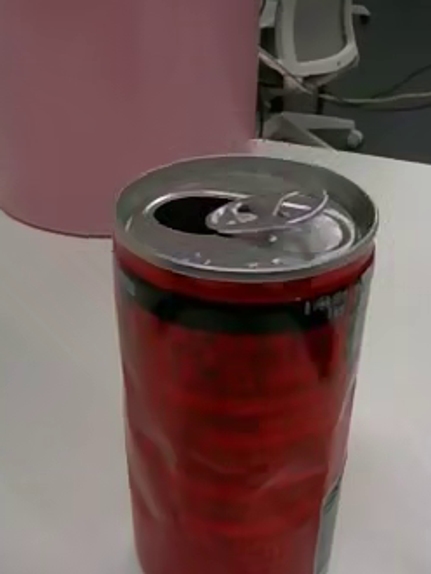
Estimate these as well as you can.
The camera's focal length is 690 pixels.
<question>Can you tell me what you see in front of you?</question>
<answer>An opened, slightly dented red can with a silver top stands on a white table, with a pink rounded object behind it and an office chair in the background.</answer>
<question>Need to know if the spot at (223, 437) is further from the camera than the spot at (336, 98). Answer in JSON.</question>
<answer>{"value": false}</answer>
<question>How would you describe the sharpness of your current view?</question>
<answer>Somewhat soft and blurry.</answer>
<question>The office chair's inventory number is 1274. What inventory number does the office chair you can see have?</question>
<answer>The office chair's inventory number is 1274.</answer>
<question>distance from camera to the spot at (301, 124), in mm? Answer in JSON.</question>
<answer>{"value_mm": 2597}</answer>
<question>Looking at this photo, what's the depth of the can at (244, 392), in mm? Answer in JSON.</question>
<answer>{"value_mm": 127}</answer>
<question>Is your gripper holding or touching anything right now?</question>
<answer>I can't see my gripper in this view, and nothing appears to be held or touched.</answer>
